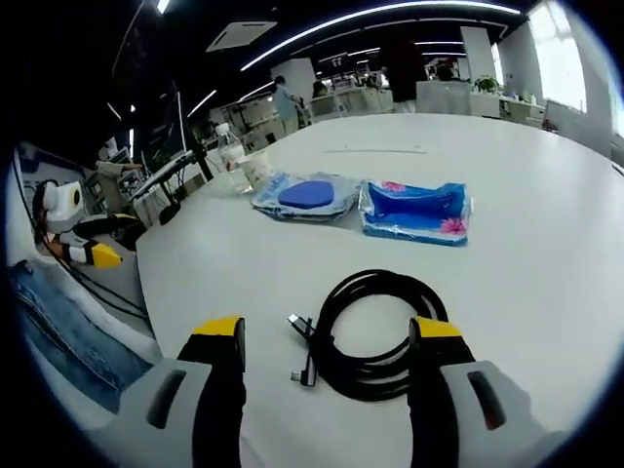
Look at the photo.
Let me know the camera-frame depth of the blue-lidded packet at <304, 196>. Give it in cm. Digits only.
33.5
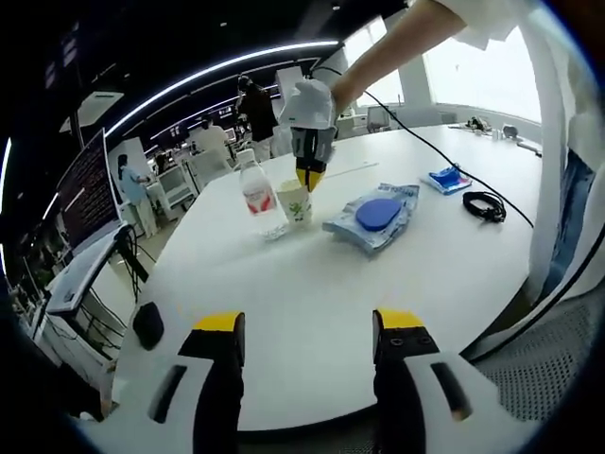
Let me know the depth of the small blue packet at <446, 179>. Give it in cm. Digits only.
40.4
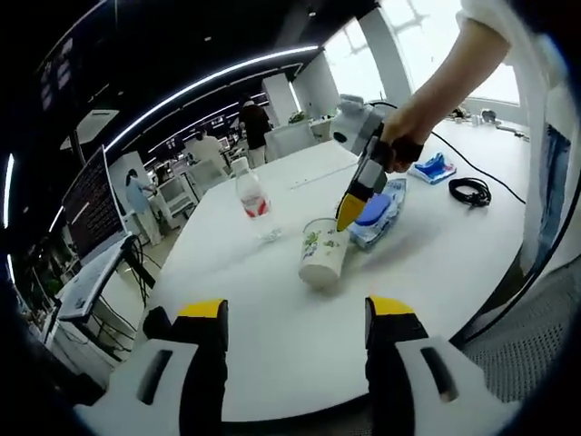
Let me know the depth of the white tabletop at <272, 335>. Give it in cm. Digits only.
20.7
